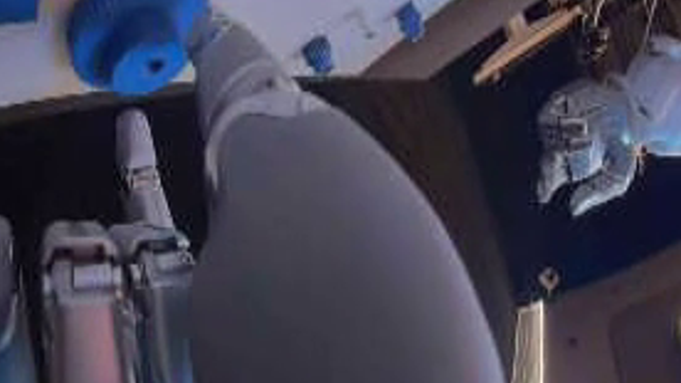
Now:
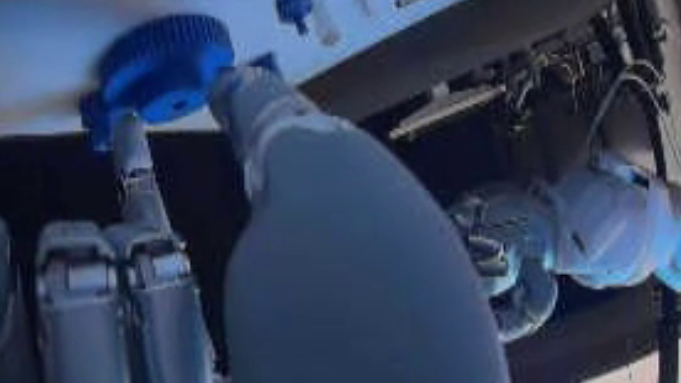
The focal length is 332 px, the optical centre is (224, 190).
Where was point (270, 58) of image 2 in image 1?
[413, 4]
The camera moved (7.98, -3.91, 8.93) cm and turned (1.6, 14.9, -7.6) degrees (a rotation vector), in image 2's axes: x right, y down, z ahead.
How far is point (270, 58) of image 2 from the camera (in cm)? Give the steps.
Same point in image 1: (413, 4)
Lens distortion: too large to triangulate
Depth ≈ 18.4 cm
